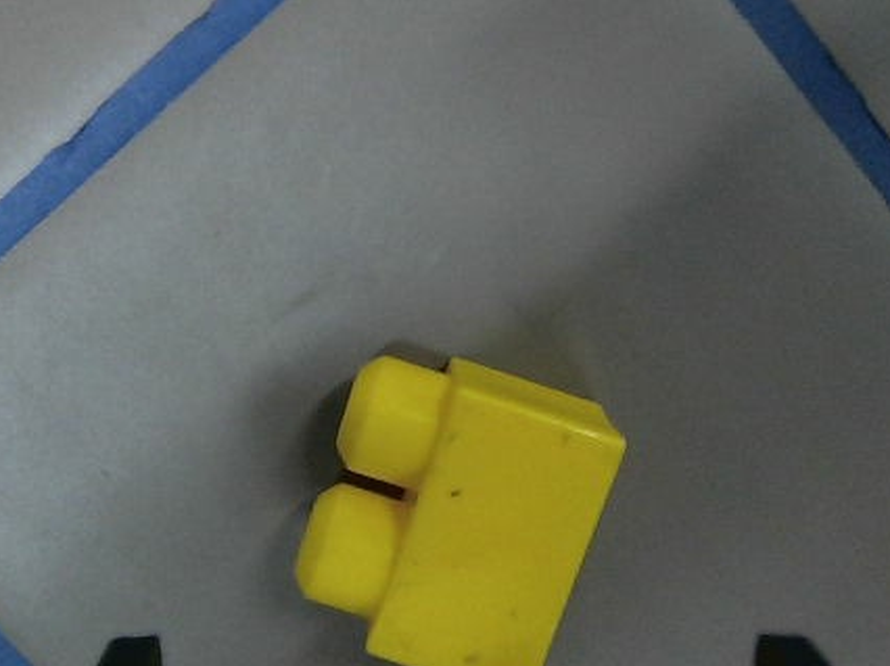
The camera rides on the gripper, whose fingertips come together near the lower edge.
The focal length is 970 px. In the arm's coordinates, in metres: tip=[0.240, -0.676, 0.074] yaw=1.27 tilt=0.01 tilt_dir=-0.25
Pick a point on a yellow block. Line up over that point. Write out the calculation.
Yellow block: at (460, 568)
Where the gripper would land: (450, 552)
Error right in the image ≈ 0.002 m
Error up in the image ≈ -0.004 m
Image right, in the arm's axes = (cos(yaw), sin(yaw)) = (cos(1.27), sin(1.27)) = (0.296, 0.955)
Image up, in the arm's axes = (-sin(yaw), cos(yaw)) = (-0.955, 0.296)
Move = error right × image right + error up × image up = 0.002 × (0.296, 0.955) + (-0.004) × (-0.955, 0.296) = (0.004, 0.001) m
New position = tip + move = (0.240, -0.676) + (0.004, 0.001) = (0.244, -0.675) m
Distance to move = √(0.004² + 0.001²) = 0.004 m
Lined up already (within 0.02 m)? 0.004 < 0.02, so yes
